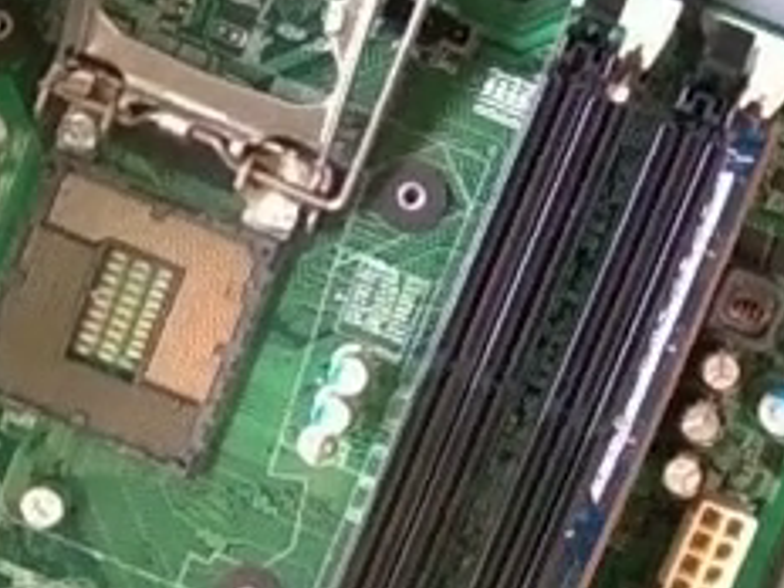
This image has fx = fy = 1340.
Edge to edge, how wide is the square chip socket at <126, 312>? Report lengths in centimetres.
4.0 centimeters
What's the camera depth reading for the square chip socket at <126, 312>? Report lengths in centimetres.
22.5 centimeters
